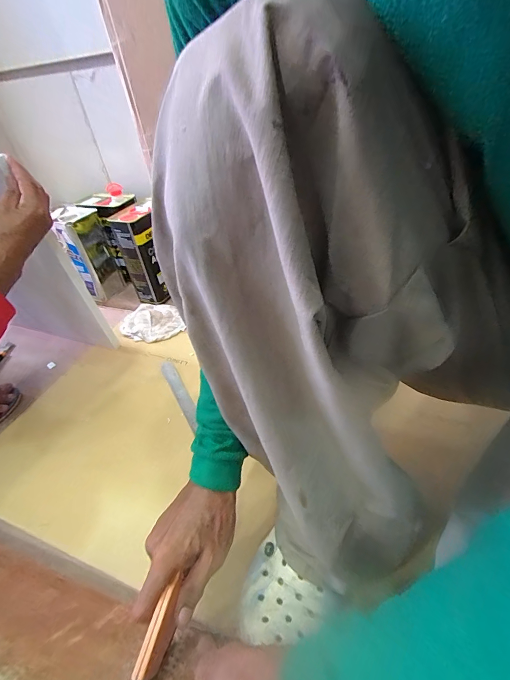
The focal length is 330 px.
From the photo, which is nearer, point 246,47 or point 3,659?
point 246,47

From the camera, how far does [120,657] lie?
340mm

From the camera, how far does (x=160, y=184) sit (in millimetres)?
184

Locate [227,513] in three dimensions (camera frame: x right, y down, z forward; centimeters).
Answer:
(-3.1, 19.2, 36.8)

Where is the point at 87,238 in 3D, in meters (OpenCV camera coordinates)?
(-0.471, -0.286, 0.938)

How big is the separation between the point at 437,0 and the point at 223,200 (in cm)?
10.1

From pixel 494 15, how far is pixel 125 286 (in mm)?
1059

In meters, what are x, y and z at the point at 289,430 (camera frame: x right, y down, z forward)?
(0.025, 0.065, 0.238)

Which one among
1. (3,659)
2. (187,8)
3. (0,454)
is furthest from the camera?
(0,454)

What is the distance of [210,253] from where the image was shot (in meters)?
0.171

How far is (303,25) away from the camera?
12.5cm

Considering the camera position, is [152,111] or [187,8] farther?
[152,111]

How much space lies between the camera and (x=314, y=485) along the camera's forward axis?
265 millimetres

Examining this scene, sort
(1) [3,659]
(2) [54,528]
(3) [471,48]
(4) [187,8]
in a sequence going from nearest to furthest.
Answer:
(3) [471,48]
(4) [187,8]
(1) [3,659]
(2) [54,528]

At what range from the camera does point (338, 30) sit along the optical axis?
125 mm

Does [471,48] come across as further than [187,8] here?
No

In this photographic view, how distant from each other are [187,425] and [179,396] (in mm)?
65

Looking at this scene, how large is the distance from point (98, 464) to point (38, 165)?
1.205m

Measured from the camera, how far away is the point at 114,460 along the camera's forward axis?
0.603m

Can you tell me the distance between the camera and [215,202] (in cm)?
15.8

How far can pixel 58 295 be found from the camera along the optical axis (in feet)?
2.389

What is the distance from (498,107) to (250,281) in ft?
0.402

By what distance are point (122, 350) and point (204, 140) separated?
0.744 metres
